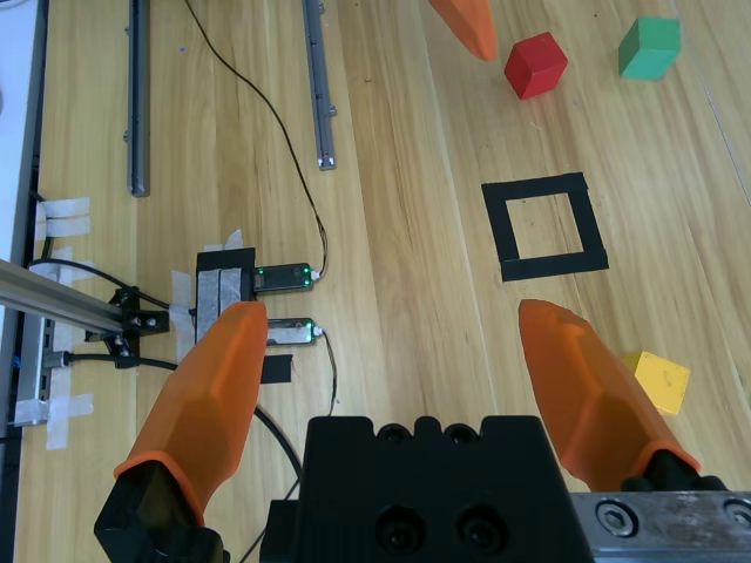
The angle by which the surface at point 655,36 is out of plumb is 89°.
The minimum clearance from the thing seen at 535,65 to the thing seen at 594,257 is 3 in.
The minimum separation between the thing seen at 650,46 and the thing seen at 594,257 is 5 in.
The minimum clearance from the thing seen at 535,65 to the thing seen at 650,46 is 3 in.
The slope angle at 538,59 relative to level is 2°.
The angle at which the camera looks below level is 74°.
